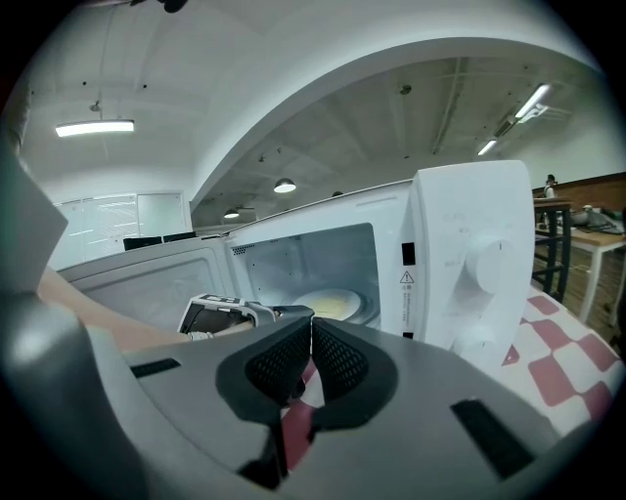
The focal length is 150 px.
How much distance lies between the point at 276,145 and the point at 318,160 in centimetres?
146.7

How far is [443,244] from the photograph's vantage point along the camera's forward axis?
0.291 ft

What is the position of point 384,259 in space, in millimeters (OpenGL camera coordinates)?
(71, -11, -142)

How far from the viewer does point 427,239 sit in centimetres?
9.6

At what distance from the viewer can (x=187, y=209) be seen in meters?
2.397

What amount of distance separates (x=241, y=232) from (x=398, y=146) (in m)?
5.109

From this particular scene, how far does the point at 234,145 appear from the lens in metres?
1.365

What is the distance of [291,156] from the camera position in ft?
11.584

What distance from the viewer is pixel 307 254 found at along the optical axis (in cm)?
49.9

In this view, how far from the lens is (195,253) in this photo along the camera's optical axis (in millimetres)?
231

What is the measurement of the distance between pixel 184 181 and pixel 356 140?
13.591 feet

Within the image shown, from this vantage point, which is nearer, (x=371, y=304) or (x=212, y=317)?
(x=212, y=317)

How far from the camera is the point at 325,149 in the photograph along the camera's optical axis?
3.539 meters

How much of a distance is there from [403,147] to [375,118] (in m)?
1.721

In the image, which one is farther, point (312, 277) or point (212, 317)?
point (312, 277)

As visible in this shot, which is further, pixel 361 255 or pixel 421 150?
pixel 421 150

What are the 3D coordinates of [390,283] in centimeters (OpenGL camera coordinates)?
(7.9, -3.7, -14.2)
